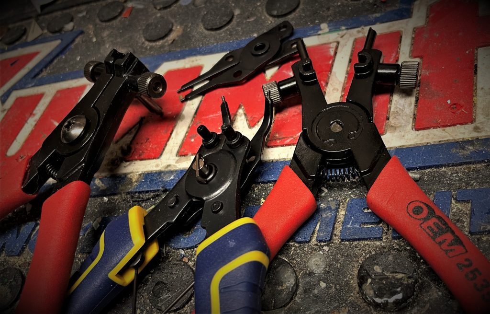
[INFO] sensor-to-plier jaw near (339, 122) distance: 305 millimeters
[INFO] d(the coil spring near (339, 174), the knurled thumb screw near (151, 85)): 127 millimeters
[INFO] the red foam grip handle near (284, 210) range from camera: 289 millimeters
[INFO] the black steel tool body near (246, 60) depth value: 391 millimeters
[INFO] extra camera distance the spot at (337, 50) compared to the spot at (317, 245): 77 millimeters
[INFO] the coil spring near (339, 174) camera distance: 307 millimeters
[INFO] the spot at (460, 60) depth: 339 millimeters
